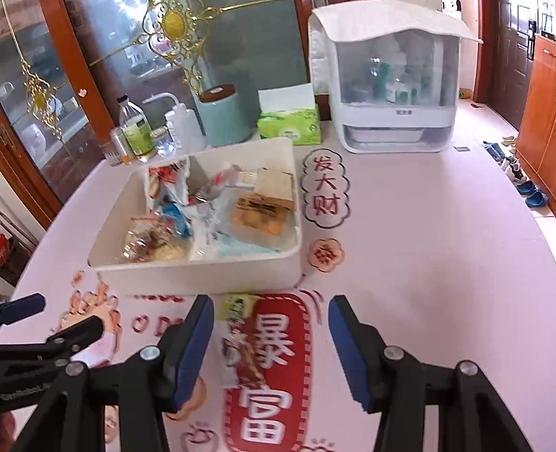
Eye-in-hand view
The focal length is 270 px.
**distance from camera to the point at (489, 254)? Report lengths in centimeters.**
30.7

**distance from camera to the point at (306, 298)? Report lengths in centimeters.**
32.6

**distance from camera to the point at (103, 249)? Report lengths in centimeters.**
35.4

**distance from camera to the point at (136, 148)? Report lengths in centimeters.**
63.4

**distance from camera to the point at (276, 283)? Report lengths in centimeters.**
32.2

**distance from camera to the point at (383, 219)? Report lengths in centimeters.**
39.0

